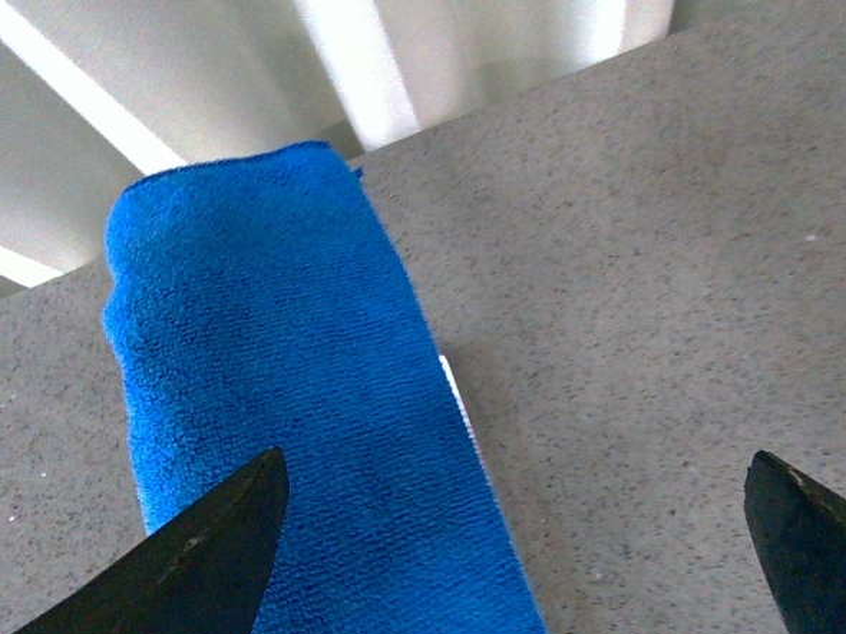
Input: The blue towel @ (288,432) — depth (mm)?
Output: about 182 millimetres
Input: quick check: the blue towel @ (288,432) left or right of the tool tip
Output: left
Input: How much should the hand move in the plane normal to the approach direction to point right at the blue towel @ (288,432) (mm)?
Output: left by 63 millimetres, then down by 44 millimetres
